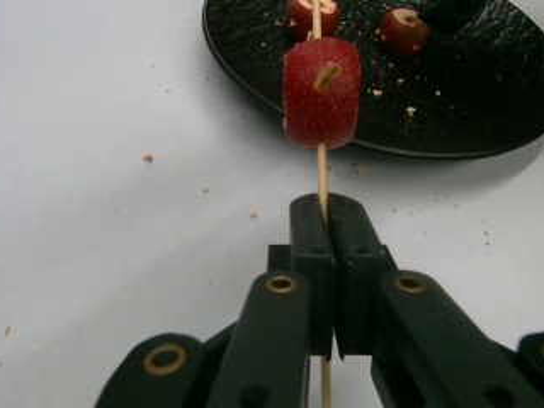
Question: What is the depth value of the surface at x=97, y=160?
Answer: 0.167 m

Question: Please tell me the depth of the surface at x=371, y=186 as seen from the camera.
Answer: 0.171 m

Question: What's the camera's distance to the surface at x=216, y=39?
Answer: 0.188 m

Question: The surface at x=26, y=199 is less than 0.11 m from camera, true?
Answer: Nope

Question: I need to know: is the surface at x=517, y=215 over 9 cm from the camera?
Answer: Yep

